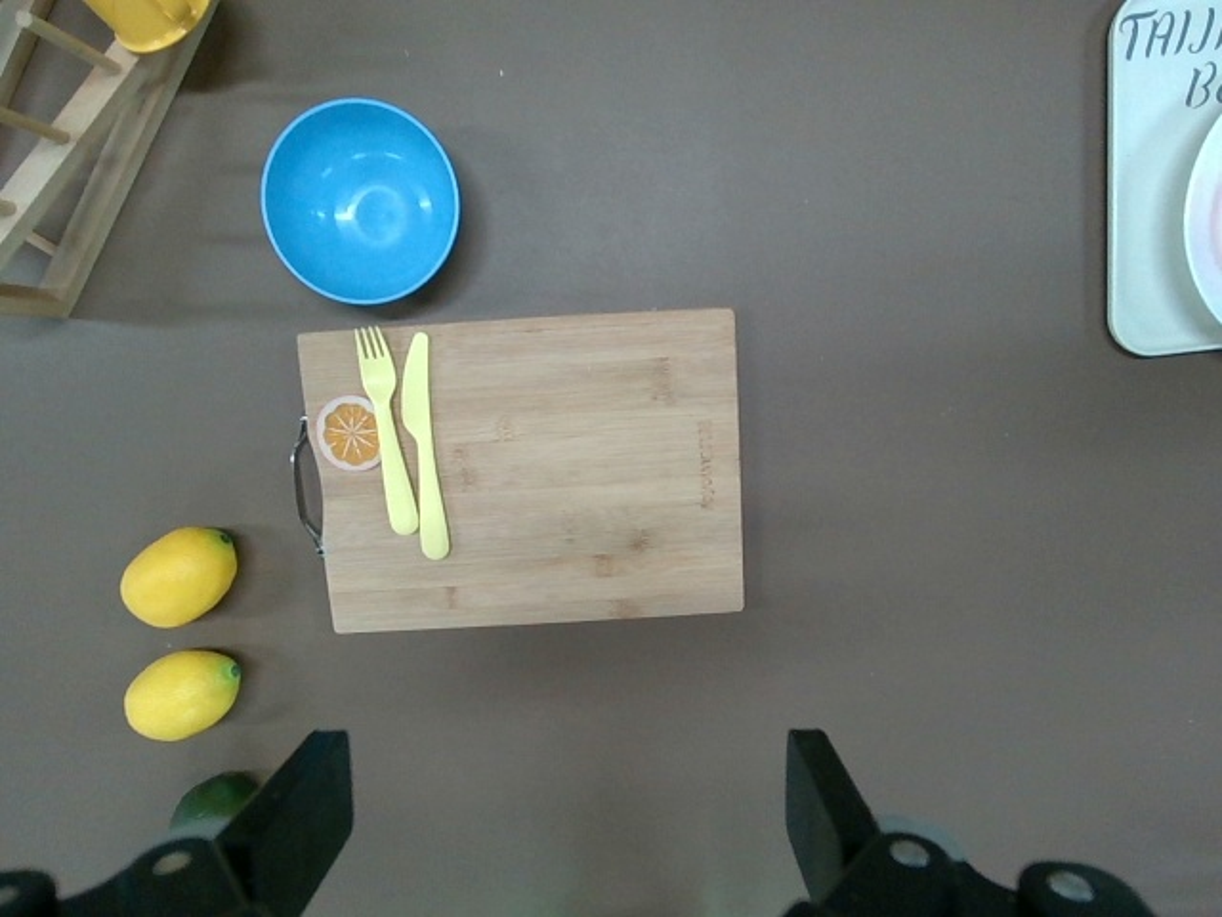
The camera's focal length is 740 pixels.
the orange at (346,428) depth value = 56 centimeters
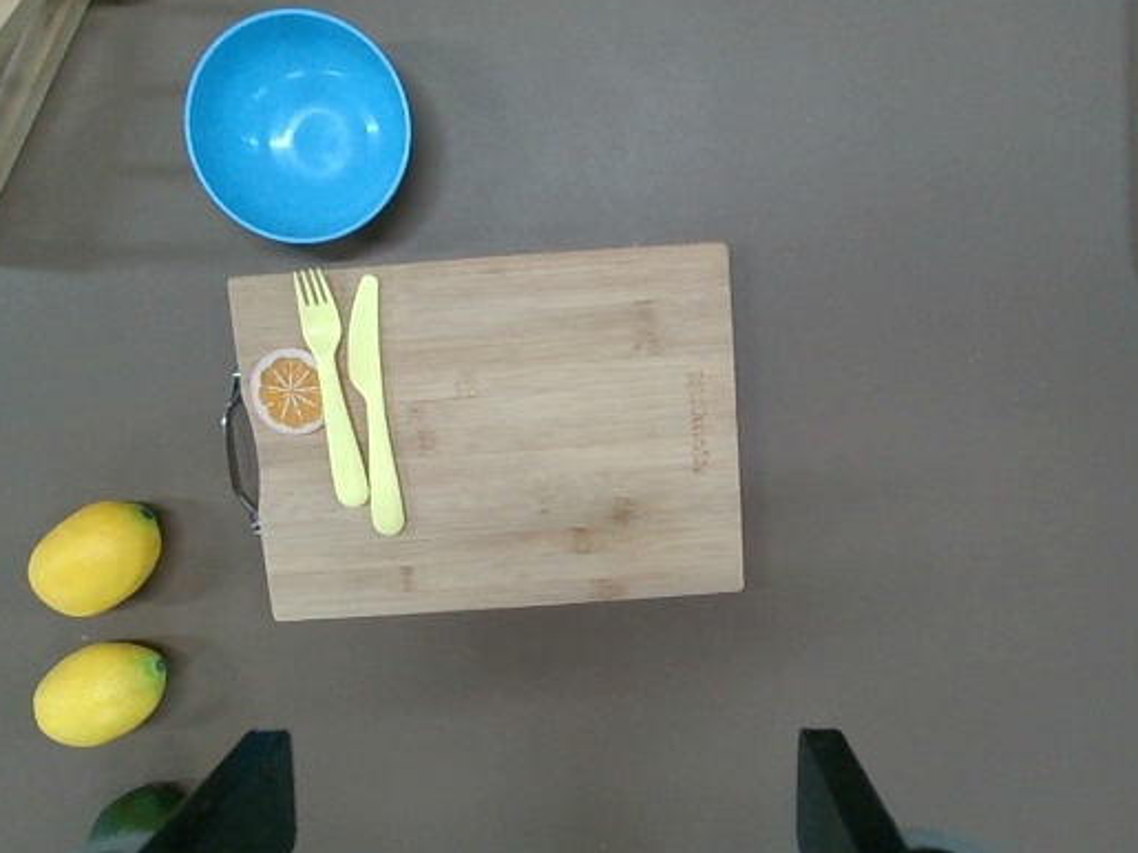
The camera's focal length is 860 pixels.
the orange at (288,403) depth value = 57 centimeters
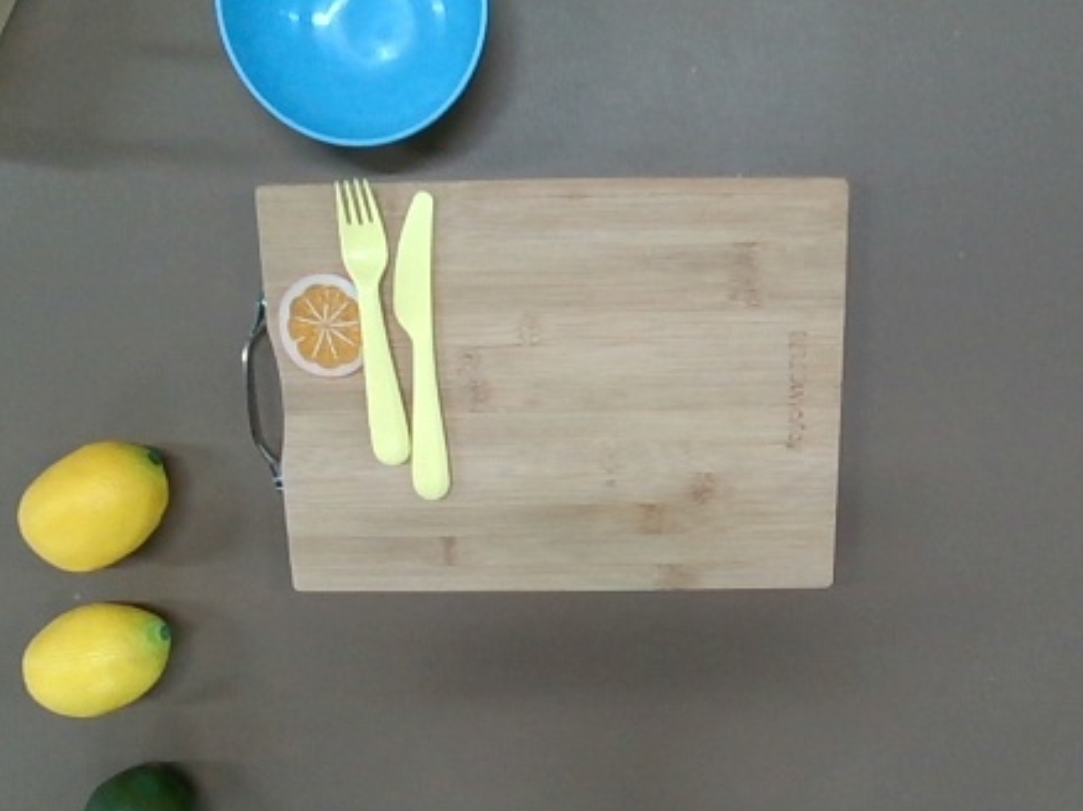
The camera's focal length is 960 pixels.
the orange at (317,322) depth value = 54 centimeters
